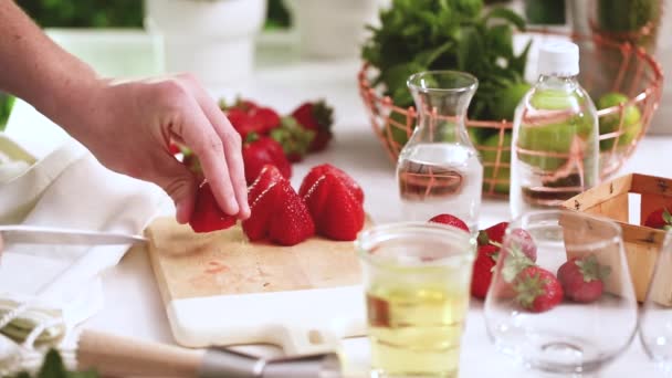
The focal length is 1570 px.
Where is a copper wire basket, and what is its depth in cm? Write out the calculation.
Position in the image: (592, 77)
Edge pixels: (374, 130), (661, 86)
Span in pixels = √((661 − 374)² + (130 − 86)²) = 290 px
True span ≈ 27.2 cm
Depth = focal length × true span ÷ span in pixels = 1570 × 27.2 ÷ 290 = 147.3 cm
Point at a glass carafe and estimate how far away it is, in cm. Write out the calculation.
Position in the image: (440, 151)
Edge pixels: (439, 213), (441, 71)
Span in pixels = √((441 − 439)² + (213 − 71)²) = 142 px
True span ≈ 11.3 cm
Depth = focal length × true span ÷ span in pixels = 1570 × 11.3 ÷ 142 = 124.9 cm
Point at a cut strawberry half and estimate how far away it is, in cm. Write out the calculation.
Position in the image: (334, 209)
Edge pixels: (317, 178), (353, 239)
Span in pixels = √((353 − 317)² + (239 − 178)²) = 71 px
True span ≈ 5.5 cm
Depth = focal length × true span ÷ span in pixels = 1570 × 5.5 ÷ 71 = 121.6 cm
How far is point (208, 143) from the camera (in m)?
1.164
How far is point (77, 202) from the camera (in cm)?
124.9
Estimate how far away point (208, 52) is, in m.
1.777
